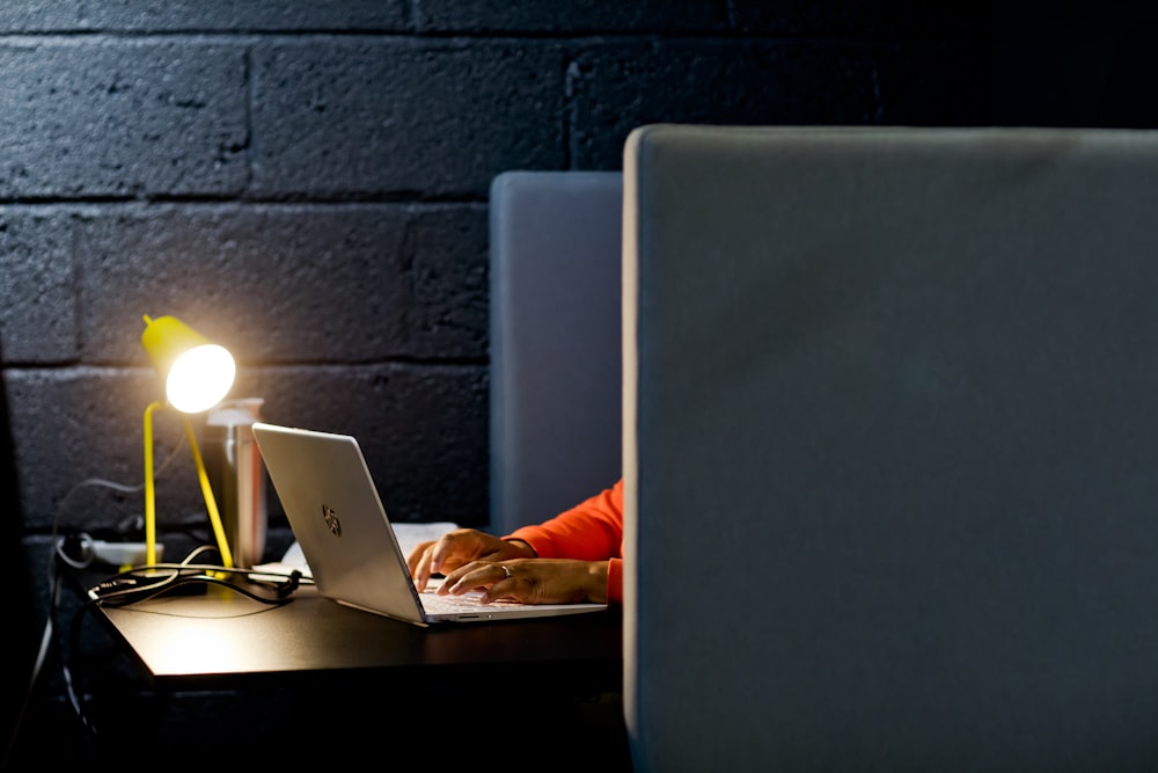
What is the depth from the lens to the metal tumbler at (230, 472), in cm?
311.7
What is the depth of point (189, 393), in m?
3.122
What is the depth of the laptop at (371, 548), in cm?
287.0
